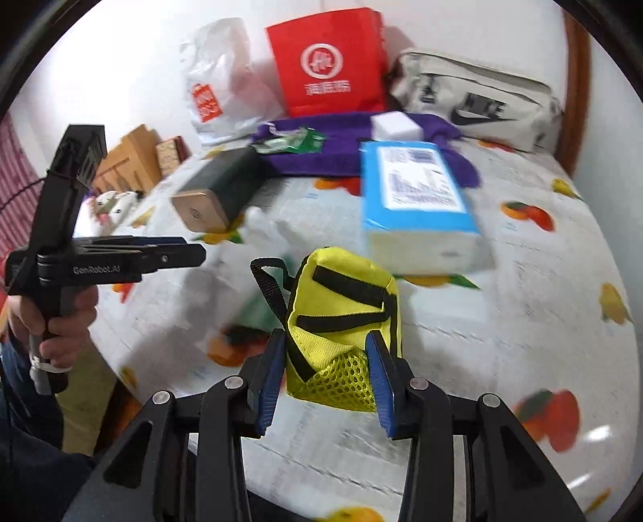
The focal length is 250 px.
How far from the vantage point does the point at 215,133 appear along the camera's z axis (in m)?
0.51

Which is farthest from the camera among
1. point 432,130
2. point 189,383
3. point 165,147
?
point 165,147

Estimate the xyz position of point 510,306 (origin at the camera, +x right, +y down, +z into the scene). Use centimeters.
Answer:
(15.8, 2.8, 16.9)

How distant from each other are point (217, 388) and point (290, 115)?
2.007 ft

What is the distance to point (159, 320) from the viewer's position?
0.713 feet

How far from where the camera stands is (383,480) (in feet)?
0.37

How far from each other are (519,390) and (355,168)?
30.4 cm

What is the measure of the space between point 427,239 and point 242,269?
177 mm

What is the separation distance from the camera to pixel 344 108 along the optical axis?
44.8 centimetres

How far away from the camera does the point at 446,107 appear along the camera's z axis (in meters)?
0.35

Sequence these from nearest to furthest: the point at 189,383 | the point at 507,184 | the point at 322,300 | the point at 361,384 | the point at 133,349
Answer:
1. the point at 361,384
2. the point at 322,300
3. the point at 189,383
4. the point at 133,349
5. the point at 507,184

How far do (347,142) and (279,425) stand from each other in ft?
1.39

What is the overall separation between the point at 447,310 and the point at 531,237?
15.6cm

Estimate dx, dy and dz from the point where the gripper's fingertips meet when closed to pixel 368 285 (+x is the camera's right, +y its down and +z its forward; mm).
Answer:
(23, -30, 12)

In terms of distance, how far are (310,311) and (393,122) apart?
316mm

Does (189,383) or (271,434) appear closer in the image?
(271,434)

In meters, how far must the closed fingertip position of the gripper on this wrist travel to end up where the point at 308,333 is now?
0.03

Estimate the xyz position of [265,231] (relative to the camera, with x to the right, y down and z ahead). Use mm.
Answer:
(-69, -47, 271)

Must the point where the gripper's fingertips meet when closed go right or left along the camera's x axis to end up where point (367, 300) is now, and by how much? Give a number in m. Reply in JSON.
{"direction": "right", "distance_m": 0.021}

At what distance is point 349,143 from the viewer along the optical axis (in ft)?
1.28

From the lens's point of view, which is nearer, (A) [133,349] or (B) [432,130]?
(A) [133,349]

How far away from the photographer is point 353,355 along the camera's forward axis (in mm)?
100

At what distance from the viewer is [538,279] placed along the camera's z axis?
17.7 centimetres

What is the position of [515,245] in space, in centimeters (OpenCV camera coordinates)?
(20.0, -2.9, 20.6)

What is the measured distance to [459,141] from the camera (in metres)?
0.37

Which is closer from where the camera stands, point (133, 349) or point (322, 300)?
point (322, 300)

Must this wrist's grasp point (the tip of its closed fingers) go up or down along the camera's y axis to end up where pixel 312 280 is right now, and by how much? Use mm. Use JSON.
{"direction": "up", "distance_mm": 33}
